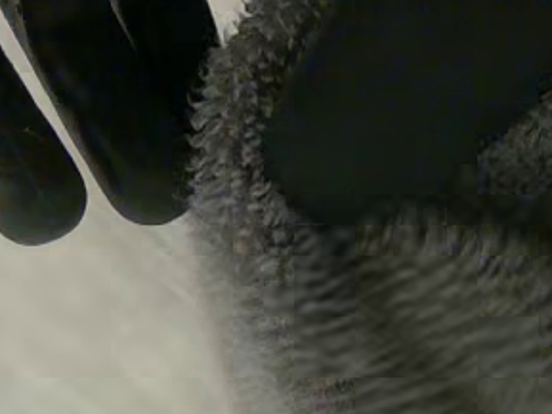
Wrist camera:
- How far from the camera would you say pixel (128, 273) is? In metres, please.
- 0.526 m
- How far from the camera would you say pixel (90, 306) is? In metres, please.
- 0.513 m
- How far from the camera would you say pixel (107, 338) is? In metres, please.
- 0.509 m
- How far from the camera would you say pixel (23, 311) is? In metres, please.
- 0.501 m
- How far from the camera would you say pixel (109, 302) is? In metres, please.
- 0.517 m
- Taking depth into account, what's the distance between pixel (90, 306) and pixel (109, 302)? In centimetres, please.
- 1.3 cm
